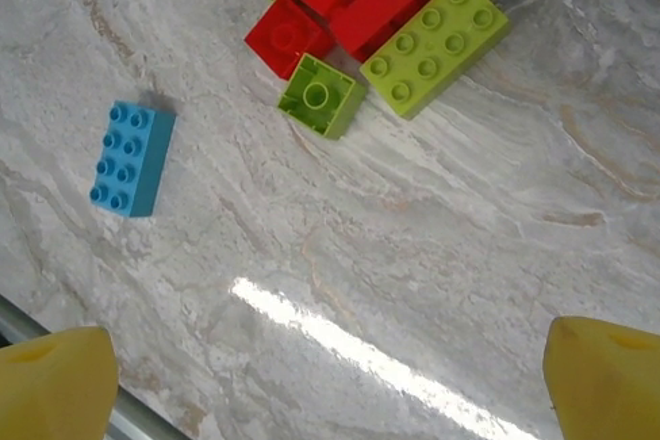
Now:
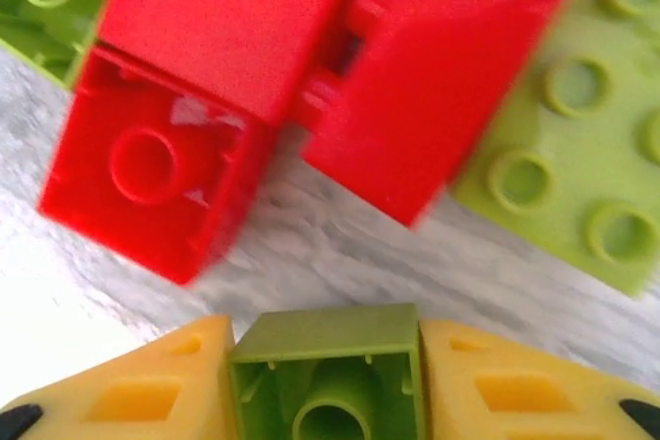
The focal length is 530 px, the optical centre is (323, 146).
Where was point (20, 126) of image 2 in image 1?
[235, 18]
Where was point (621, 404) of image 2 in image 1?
on the gripper
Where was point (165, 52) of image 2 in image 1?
out of view
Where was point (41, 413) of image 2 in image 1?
on the gripper
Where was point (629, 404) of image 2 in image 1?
on the gripper
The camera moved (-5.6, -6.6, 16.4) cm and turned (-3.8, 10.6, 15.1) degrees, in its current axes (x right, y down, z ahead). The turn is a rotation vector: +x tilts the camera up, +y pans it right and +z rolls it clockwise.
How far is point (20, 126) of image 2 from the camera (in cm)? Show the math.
Same point in image 1: (235, 18)
Lens distortion: small
Corrected for the turn = (235, 18) rotated by (3.8, -10.6, -15.1) degrees = (90, 15)
Disparity in y = 15 - 126 = -111 px
Pixels from centre = 15 - 146 = -131 px
Depth = (focal length * move down - pixels from centre * move ahead) / disparity = (530 * (-6.6) - (-131) * 16.4) / (-111) = (-3498 - (-2148.4)) / (-111) = -1349.6 / (-111) = 12.2 cm
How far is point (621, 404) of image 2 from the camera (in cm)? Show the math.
Same point in image 1: it moves with the camera, so can't triangulate
Depth ≈ 6.2 cm
